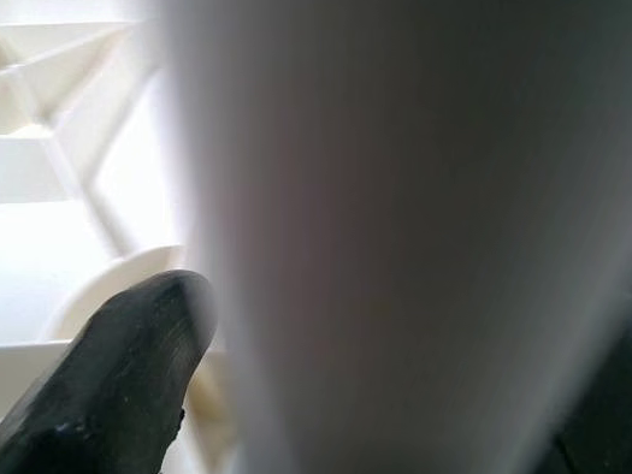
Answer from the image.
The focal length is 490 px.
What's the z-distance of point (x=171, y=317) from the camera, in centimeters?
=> 7.5
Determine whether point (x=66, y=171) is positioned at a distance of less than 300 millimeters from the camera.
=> Yes.
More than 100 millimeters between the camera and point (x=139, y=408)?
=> No.
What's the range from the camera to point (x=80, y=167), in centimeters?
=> 23.3
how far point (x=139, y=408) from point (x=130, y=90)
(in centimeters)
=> 28.2
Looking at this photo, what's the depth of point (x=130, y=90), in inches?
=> 12.0
